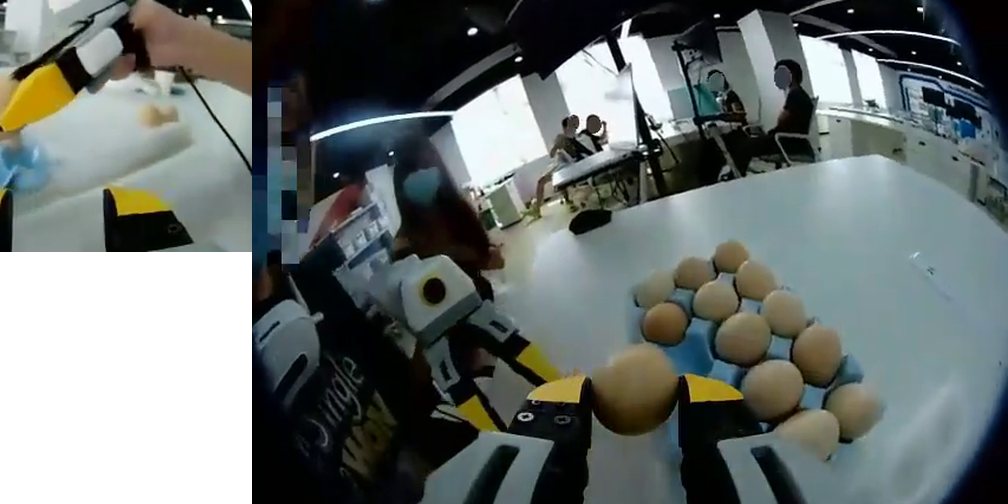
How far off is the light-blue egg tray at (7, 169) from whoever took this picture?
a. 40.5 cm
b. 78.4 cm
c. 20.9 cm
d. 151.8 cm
c. 20.9 cm

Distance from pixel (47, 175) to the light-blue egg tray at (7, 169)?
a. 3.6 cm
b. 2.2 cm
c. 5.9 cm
a. 3.6 cm

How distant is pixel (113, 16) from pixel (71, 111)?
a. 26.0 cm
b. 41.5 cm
a. 26.0 cm

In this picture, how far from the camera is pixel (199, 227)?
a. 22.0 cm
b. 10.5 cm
a. 22.0 cm

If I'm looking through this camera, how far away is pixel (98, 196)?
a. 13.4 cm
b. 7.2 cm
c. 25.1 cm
c. 25.1 cm

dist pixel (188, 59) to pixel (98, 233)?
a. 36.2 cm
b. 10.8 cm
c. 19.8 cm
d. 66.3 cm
c. 19.8 cm

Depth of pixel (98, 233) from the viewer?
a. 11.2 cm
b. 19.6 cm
b. 19.6 cm

